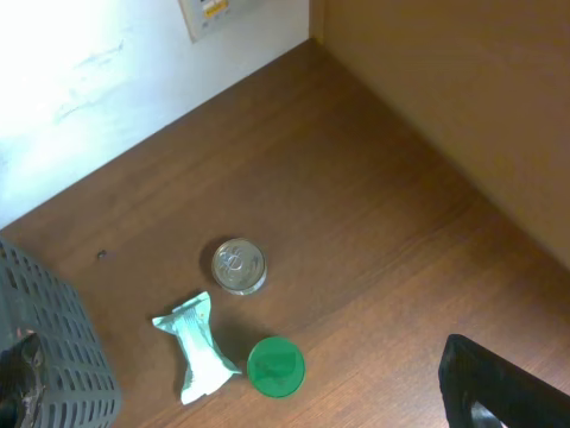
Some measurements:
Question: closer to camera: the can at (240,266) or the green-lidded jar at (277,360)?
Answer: The green-lidded jar is nearer the lens.

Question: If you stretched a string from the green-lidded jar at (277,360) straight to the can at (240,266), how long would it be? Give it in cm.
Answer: It comes to 14.4cm.

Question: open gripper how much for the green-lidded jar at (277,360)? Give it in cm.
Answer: I'd put it at 6.4cm.

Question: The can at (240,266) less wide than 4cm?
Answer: no

